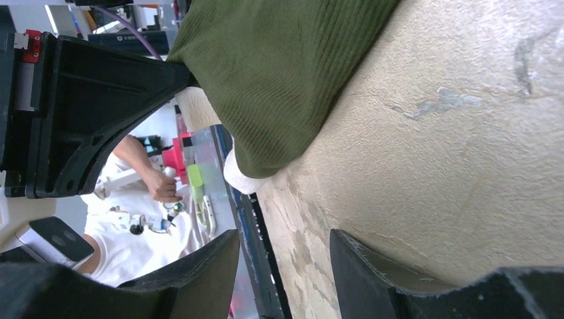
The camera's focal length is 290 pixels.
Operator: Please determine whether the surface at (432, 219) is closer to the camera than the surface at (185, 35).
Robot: yes
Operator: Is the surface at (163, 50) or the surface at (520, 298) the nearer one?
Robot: It looks like the surface at (520, 298) is nearer.
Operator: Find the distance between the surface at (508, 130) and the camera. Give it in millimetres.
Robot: The camera is 65 mm from the surface at (508, 130).
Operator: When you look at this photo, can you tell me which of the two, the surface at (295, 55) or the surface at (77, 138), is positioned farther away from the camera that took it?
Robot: The surface at (77, 138) sits farther back.
